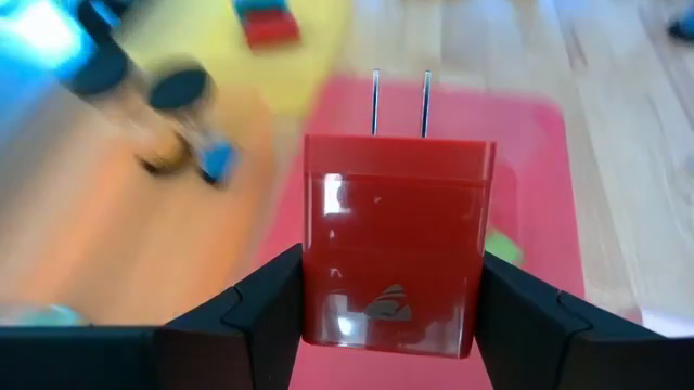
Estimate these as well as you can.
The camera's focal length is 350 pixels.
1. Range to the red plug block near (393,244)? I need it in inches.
3.3
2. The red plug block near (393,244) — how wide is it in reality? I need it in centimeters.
4.4
